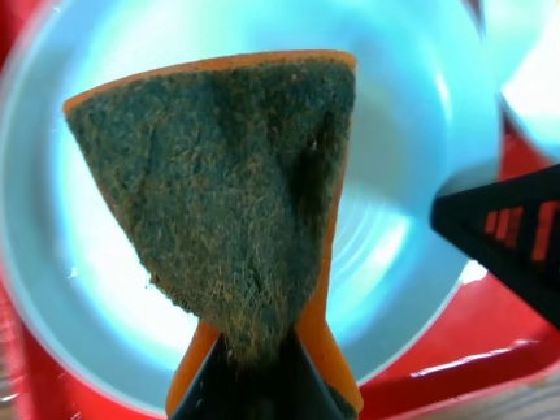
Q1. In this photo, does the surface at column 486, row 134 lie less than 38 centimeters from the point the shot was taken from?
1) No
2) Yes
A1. 2

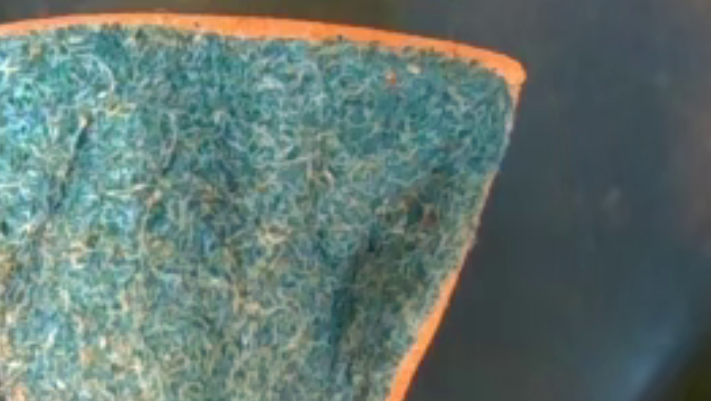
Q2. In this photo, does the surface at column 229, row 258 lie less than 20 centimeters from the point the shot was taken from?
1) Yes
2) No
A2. 1

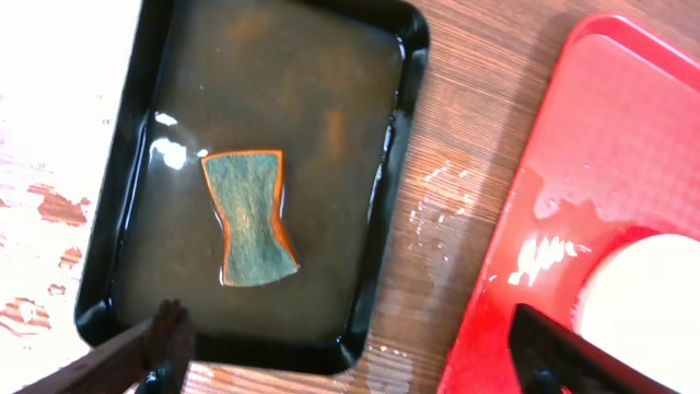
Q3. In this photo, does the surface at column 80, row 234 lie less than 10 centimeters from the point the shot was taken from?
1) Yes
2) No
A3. 2

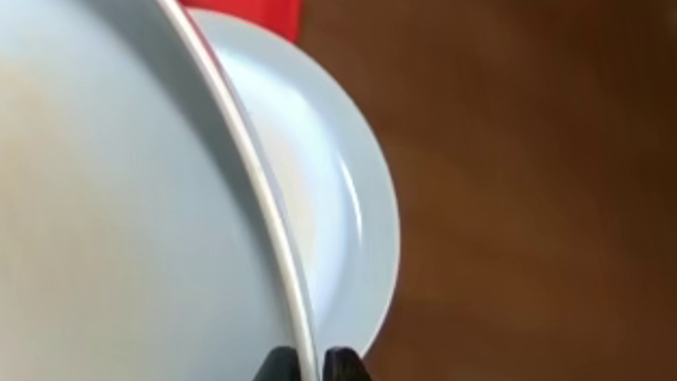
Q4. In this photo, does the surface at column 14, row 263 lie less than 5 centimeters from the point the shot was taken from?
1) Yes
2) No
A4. 2

